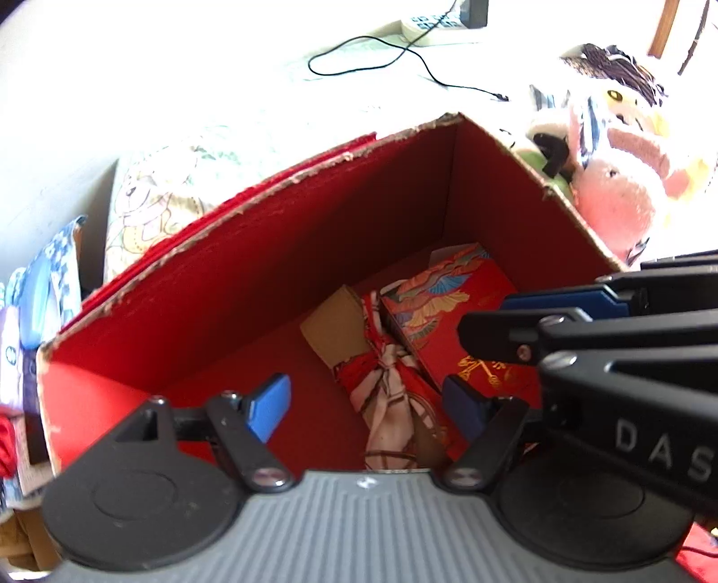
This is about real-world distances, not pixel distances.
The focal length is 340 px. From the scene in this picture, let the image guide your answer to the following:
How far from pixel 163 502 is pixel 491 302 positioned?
218mm

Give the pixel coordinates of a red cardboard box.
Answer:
(269,196)

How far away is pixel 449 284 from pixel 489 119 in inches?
11.27

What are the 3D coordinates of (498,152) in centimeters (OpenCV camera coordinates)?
(7.9, -8.9, 17.7)

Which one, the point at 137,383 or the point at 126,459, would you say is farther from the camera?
the point at 137,383

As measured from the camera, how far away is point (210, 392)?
9.66 inches

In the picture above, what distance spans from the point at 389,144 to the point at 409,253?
0.112m

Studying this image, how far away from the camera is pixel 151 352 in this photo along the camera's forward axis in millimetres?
203

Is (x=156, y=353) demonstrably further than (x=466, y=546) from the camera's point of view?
Yes

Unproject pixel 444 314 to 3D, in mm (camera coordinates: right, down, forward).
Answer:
(50, 10, 219)

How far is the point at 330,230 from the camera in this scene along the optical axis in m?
0.214

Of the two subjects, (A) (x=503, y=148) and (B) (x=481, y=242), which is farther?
(B) (x=481, y=242)

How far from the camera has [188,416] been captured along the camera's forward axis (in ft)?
0.290

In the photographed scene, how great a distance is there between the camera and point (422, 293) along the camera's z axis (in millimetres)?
228

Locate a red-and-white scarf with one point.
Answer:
(386, 372)

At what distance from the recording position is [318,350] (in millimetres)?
249

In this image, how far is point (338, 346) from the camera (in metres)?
0.243

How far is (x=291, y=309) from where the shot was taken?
0.256 metres

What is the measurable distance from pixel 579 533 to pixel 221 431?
0.084m

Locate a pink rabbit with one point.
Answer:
(615, 196)

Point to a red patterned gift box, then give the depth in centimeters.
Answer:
(448,304), 22.2 centimeters
